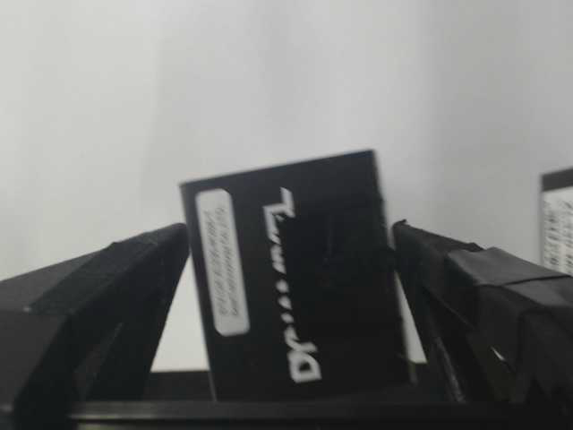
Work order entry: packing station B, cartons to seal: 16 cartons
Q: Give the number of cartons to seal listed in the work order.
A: The work order lists 16 cartons to seal.
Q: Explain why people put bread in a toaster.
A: People put bread in a toaster to make it warm, brown and crisp.
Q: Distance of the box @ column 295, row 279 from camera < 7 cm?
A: No.
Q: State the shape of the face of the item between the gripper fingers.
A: Roughly rectangular
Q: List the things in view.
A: A black box with a white sticker, two dark gripper fingers, a pale surface and part of another black item with a white label are in view.
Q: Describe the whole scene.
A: A black box with white lettering and a white sticker sits between two dark gripper fingers. Behind it is a plain pale grey surface. Part of another black item with a white label shows at the right edge.
